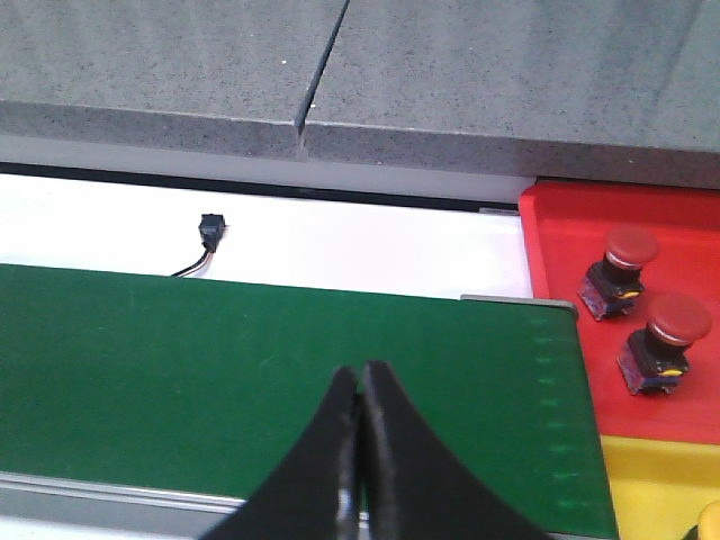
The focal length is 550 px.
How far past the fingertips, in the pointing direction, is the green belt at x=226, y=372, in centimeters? It's 19.9 centimeters.
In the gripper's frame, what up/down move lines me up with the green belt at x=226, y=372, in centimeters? You'd move 11.7 centimeters down.
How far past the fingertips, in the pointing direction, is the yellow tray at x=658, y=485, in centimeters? It's 19.0 centimeters.
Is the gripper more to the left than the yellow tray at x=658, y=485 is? Yes
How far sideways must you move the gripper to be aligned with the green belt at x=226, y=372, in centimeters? Best guess: 8.5 centimeters left.
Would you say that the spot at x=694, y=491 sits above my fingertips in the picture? No.
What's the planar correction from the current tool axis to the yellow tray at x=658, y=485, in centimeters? You'd move 19.1 centimeters right and 19.4 centimeters down.
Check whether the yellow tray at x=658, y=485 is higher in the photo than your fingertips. No.
